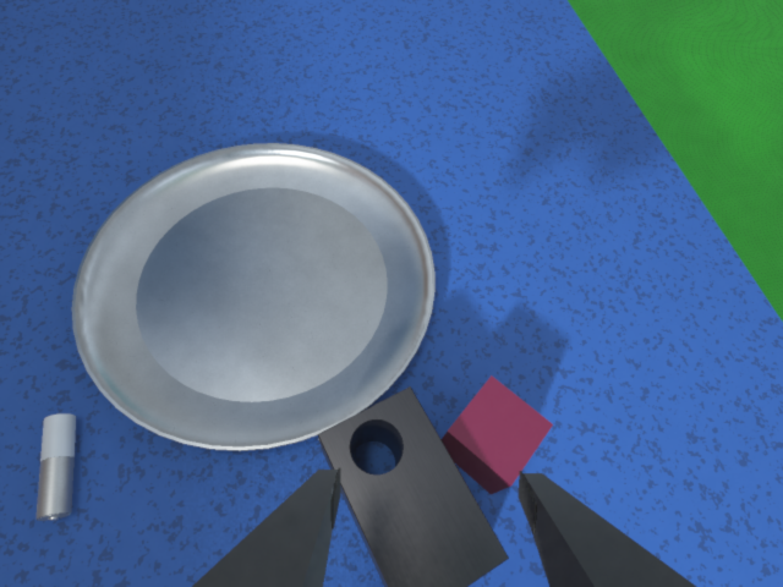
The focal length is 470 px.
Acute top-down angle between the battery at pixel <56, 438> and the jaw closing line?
74 degrees
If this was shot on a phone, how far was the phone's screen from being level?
29 degrees
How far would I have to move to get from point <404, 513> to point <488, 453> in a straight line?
5.2 cm
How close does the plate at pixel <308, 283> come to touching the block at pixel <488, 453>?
3.9 cm
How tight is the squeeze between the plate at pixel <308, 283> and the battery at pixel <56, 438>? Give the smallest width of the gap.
1.9 cm
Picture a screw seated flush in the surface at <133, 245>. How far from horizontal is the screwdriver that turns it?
75 degrees
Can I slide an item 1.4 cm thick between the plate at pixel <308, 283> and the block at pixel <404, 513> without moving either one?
Nope
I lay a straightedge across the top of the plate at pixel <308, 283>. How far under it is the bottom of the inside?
1.5 cm
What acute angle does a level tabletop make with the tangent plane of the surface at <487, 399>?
0 degrees
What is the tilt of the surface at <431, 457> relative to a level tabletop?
0 degrees
